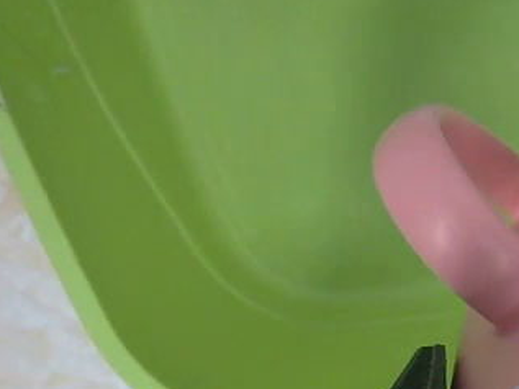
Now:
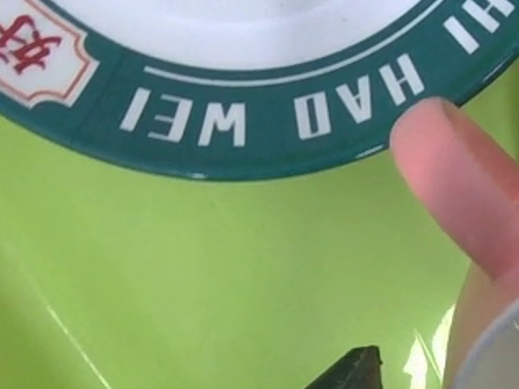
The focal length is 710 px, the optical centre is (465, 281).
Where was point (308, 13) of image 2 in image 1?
out of view
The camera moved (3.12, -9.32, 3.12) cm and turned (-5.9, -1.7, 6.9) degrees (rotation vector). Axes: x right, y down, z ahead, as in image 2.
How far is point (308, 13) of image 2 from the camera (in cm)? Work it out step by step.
In image 1: out of view, so can't triangulate
Depth ≈ 19.1 cm
